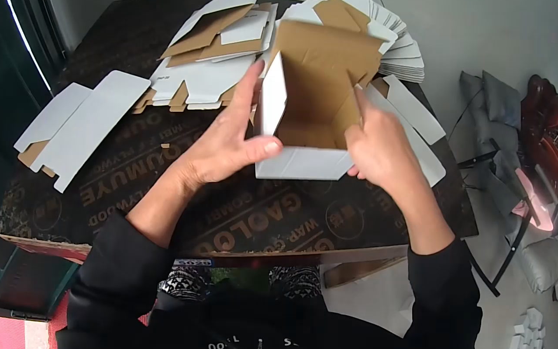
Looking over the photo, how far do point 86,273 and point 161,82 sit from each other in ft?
1.138

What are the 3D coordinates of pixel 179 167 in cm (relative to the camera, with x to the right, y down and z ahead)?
(-10.6, -0.8, 27.5)

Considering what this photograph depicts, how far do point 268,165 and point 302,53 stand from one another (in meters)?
0.141

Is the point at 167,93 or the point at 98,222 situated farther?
the point at 167,93

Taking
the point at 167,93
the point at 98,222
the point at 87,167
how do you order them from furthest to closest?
the point at 167,93 > the point at 87,167 > the point at 98,222

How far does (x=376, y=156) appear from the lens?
0.256 metres

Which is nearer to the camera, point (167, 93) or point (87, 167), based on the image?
point (87, 167)

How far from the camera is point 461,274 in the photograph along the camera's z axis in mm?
262

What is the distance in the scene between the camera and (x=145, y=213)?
266 millimetres

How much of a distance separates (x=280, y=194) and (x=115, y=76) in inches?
15.33

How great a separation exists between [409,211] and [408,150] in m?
0.062

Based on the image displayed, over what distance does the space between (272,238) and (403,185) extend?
0.625ft

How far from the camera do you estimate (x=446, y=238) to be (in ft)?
0.833

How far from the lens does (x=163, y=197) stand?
0.881 ft

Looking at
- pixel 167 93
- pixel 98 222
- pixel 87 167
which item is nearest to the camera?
pixel 98 222

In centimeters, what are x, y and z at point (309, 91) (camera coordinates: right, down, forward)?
(4.0, -10.5, 32.8)

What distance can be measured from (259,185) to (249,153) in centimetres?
15.6

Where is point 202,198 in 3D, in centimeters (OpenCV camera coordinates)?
(-10.9, 3.4, 37.2)

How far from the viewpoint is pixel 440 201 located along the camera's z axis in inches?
17.56

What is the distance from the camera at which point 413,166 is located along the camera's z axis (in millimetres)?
250

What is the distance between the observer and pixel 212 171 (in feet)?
0.878

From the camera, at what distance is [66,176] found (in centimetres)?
31.6
